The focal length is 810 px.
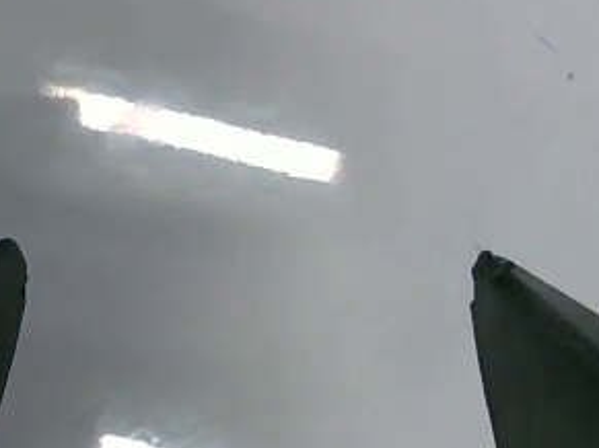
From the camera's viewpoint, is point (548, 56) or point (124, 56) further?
point (548, 56)

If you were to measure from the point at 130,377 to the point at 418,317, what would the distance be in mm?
98

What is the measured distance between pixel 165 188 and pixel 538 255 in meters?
0.136

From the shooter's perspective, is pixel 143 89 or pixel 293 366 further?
pixel 293 366

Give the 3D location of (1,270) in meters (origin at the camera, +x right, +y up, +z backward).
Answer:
(-0.051, -0.008, -0.137)

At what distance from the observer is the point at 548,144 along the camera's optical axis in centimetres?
28.7

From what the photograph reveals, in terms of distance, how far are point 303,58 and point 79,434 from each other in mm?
136

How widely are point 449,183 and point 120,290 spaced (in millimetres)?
115

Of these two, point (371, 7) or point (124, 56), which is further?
point (371, 7)

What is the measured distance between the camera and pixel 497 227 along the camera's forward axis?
0.285 m

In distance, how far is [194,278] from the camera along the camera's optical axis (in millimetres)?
254

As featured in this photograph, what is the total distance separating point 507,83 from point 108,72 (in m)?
0.136

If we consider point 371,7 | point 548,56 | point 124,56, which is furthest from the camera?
point 548,56

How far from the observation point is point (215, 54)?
24.8 cm

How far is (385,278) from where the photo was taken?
10.77 inches

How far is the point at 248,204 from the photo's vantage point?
25.6 centimetres

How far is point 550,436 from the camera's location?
10.8 cm

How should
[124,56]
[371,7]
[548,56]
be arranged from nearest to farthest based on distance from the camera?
[124,56] → [371,7] → [548,56]

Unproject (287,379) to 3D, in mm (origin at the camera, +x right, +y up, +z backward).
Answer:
(-4, -50, -267)

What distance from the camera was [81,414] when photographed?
24.8 centimetres

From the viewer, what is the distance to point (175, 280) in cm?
25.2

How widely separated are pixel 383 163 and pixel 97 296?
0.333 ft

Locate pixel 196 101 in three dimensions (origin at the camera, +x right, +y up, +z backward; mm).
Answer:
(-32, 38, -248)
